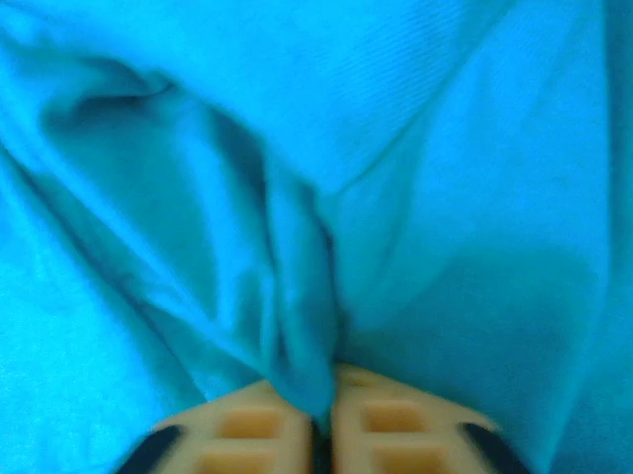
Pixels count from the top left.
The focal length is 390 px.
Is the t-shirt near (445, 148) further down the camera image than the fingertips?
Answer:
No.
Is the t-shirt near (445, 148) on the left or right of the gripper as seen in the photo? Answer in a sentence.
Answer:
From the hand's current position, the t-shirt near (445, 148) is to the right.
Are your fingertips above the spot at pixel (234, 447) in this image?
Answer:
Yes.
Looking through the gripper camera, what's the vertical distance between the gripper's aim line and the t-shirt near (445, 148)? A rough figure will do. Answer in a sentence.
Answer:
The TCP, moving up or down in the tool frame to center on the t-shirt near (445, 148), needs to go 6 cm up.
